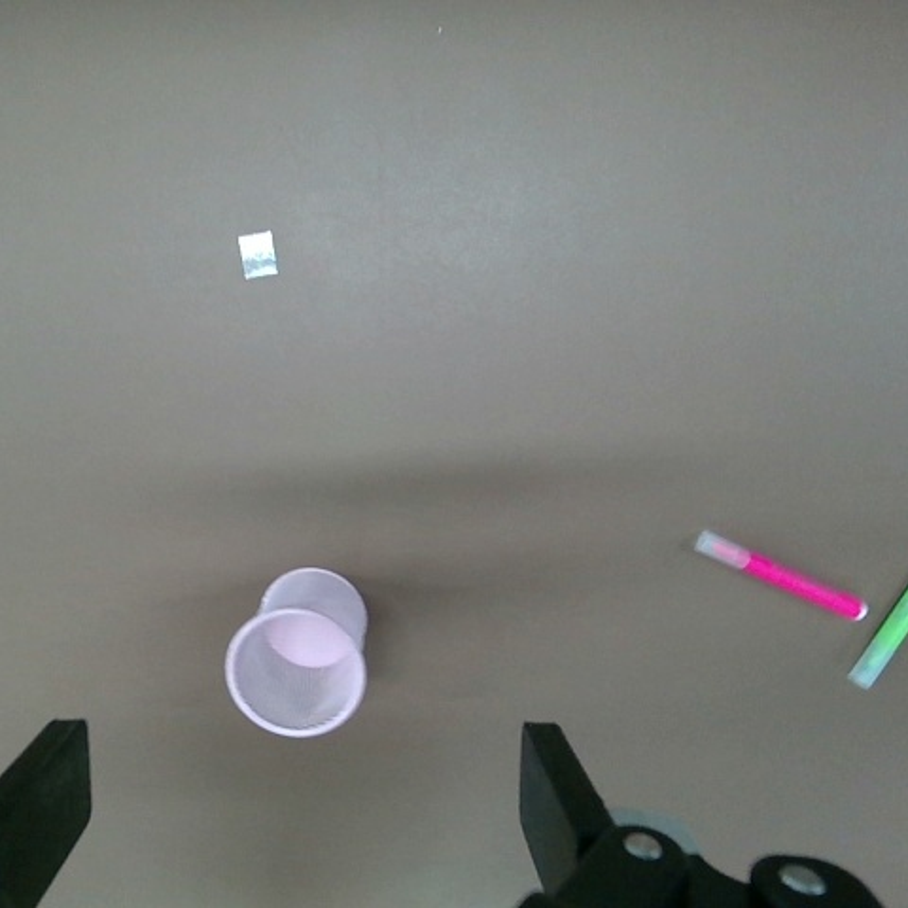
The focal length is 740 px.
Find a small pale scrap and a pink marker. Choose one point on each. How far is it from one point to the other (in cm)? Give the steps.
Small pale scrap: pixel (258, 250), depth: about 52.4 cm
Pink marker: pixel (715, 547), depth: about 53.6 cm
Gap across the image: about 39.7 cm
Depth gap = 53.6 - 52.4 = 1.2 cm
Total distance = sqrt(gap across the image^2 + depth gap^2) = sqrt(39.7^2 + 1.2^2) = 39.7 cm
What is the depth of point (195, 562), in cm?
57.0
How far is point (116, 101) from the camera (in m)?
0.512
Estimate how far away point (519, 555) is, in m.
0.551
